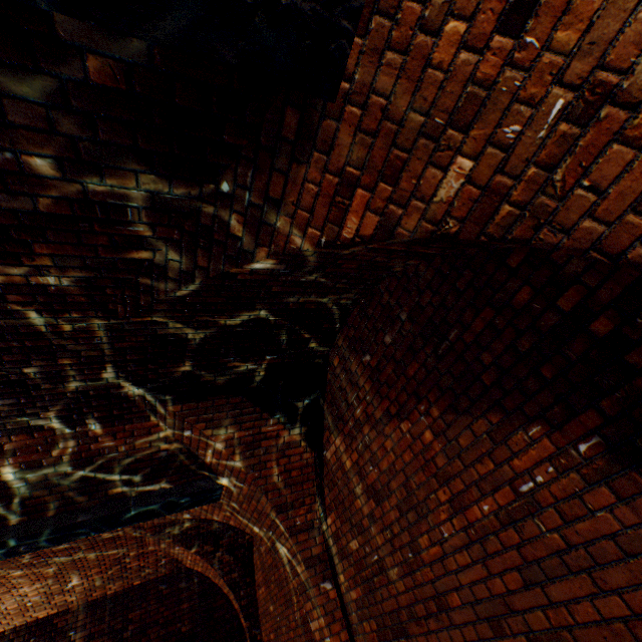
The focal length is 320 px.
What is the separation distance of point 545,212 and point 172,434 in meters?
3.89

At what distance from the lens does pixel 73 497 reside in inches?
139

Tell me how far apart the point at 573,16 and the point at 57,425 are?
14.1 feet

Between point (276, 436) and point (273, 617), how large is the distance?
4.59 m

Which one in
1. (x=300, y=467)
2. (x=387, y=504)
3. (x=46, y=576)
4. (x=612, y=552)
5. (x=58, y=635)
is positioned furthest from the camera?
(x=58, y=635)

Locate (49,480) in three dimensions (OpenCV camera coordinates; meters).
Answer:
(-2.78, 1.64, 3.29)

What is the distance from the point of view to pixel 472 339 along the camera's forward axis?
2088 mm

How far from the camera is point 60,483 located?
11.0ft

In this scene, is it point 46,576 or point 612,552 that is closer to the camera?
point 612,552

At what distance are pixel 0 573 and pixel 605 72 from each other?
27.6ft

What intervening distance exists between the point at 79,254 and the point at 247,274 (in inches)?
39.6

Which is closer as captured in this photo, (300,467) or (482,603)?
(482,603)

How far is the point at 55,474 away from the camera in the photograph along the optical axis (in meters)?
3.28

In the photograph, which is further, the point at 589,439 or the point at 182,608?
the point at 182,608

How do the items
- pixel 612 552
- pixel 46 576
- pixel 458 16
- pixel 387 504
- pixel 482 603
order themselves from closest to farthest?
1. pixel 458 16
2. pixel 612 552
3. pixel 482 603
4. pixel 387 504
5. pixel 46 576

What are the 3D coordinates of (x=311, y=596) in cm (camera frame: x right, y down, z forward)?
(-11, 328, 382)

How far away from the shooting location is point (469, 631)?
7.10 ft

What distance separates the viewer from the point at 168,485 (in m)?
4.03

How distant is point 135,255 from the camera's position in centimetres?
208

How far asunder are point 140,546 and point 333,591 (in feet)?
14.7

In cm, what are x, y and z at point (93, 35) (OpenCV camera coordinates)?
(-84, -106, 119)

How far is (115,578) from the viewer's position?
6477 millimetres

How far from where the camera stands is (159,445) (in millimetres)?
3645
